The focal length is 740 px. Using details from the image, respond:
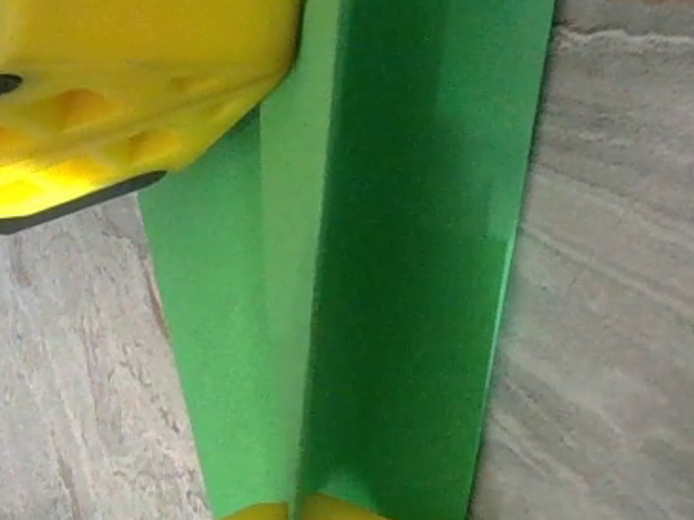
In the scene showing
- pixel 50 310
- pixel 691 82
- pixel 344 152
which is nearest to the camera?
pixel 691 82

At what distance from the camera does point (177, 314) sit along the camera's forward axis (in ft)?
0.46

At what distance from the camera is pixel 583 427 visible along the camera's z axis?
0.08 meters

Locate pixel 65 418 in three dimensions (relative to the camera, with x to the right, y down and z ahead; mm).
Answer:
(-72, 40, 182)

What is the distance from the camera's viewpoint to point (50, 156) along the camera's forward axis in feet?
0.33

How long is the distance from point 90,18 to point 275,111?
31mm

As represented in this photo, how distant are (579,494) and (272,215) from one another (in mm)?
54

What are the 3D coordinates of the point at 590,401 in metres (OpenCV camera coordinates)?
(0.025, 0.015, 0.080)

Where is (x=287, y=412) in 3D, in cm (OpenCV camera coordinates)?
(-0.8, 2.1, 10.2)

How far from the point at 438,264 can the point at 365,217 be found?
12mm

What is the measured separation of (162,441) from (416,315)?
0.247ft

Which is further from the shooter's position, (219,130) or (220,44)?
(219,130)

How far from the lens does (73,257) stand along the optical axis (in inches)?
7.56

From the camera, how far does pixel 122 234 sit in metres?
0.17

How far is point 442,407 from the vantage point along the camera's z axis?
90 millimetres

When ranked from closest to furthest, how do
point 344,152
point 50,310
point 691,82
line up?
point 691,82, point 344,152, point 50,310

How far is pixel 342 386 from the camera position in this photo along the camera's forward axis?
3.85 inches

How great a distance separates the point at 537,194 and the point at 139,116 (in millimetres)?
52

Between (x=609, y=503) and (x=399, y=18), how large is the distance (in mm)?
61

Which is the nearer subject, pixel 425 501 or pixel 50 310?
pixel 425 501

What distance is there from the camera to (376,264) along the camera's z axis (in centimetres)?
9.6

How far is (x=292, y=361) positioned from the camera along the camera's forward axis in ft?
0.33

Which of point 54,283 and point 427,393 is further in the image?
point 54,283
